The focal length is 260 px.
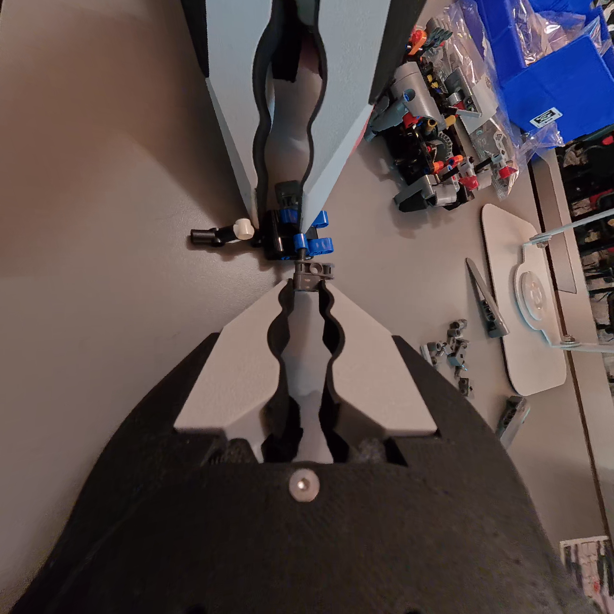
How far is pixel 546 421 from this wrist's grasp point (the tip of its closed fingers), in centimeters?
35.4

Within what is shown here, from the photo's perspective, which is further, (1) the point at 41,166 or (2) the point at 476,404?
(2) the point at 476,404

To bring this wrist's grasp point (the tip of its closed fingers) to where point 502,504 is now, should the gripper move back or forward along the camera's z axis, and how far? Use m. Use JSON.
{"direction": "back", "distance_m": 0.102}

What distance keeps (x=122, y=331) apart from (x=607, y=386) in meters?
0.709

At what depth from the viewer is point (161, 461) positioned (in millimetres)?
56

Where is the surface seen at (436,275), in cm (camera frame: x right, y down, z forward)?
(11.9, -2.9, 23.8)

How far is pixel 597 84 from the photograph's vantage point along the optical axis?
1.158 ft

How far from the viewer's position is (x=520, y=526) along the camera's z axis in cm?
4.8

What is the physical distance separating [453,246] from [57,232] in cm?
30.0

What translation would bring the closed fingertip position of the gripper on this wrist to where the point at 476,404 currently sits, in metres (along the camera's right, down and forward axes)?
(0.155, 0.104, 0.085)

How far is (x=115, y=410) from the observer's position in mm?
105

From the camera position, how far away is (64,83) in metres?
0.114

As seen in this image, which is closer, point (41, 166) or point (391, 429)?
point (391, 429)

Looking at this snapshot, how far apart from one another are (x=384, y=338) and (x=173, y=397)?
69 millimetres

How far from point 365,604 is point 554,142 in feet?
1.826

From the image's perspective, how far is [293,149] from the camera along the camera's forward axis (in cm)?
17.6

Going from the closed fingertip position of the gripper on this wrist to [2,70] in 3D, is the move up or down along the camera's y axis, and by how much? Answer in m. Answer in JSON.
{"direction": "up", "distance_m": 0.081}

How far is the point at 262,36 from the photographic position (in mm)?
99

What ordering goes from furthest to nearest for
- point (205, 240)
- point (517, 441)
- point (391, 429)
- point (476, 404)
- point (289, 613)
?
point (517, 441)
point (476, 404)
point (205, 240)
point (391, 429)
point (289, 613)

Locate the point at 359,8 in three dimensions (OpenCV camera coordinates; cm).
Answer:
(1.9, -10.6, 9.1)

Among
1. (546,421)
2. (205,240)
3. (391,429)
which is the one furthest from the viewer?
(546,421)

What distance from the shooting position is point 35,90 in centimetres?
10.9

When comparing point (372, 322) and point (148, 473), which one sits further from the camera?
point (372, 322)

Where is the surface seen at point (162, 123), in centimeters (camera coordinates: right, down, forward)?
(-7.5, -9.5, 13.4)

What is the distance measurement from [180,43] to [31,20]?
0.064 m

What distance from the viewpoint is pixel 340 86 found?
102 mm

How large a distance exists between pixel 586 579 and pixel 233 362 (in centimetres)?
48.7
